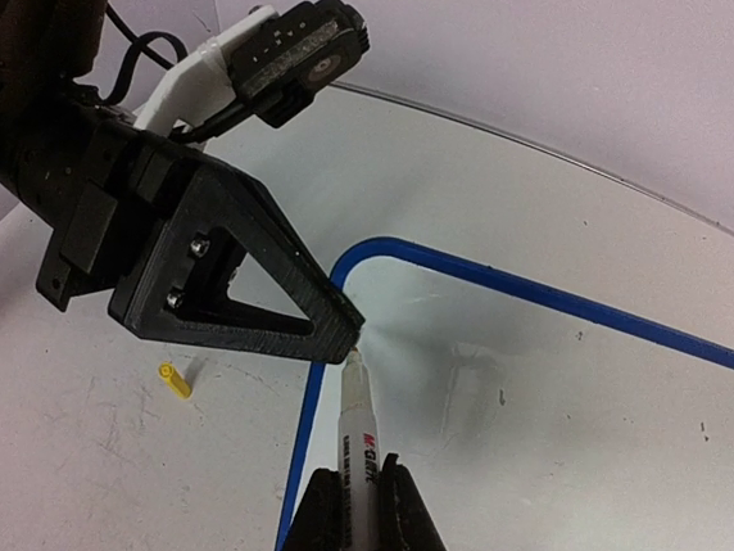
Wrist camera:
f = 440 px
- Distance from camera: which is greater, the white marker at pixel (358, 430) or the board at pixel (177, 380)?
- The board
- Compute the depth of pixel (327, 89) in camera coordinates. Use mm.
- 592 millimetres
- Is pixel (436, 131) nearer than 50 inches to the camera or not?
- Yep
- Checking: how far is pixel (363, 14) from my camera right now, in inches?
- 21.4 inches
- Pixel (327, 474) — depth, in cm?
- 9.1 centimetres
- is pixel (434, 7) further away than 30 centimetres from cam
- Yep
